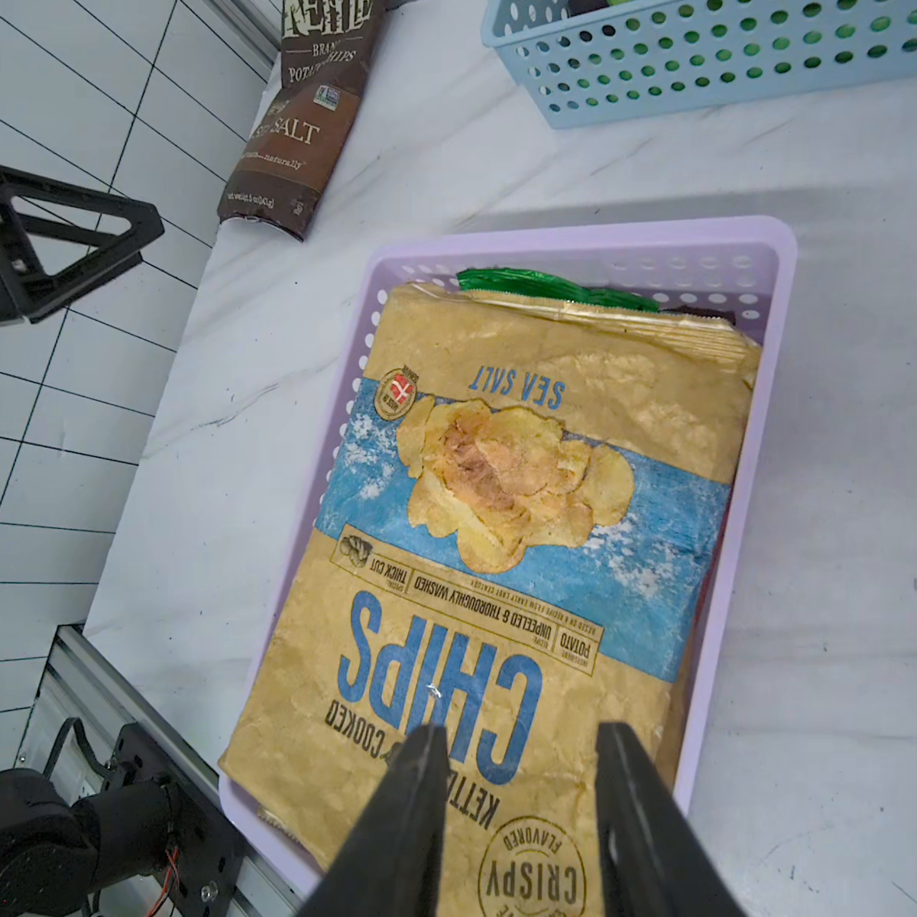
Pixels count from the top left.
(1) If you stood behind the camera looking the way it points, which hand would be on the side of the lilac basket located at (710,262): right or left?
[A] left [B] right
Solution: B
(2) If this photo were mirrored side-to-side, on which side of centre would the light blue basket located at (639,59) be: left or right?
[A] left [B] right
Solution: A
